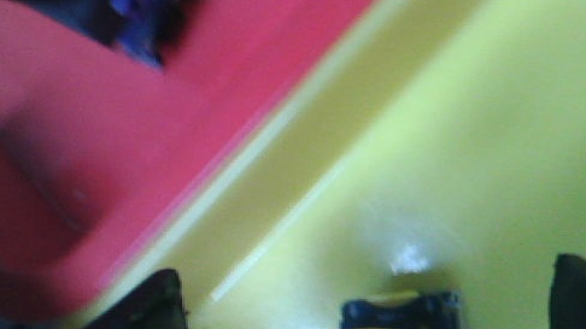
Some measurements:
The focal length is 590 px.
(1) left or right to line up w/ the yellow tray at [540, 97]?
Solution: Right.
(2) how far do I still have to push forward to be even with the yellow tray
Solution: 7.3 centimetres.
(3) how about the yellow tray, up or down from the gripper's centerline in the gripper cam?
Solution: Up.
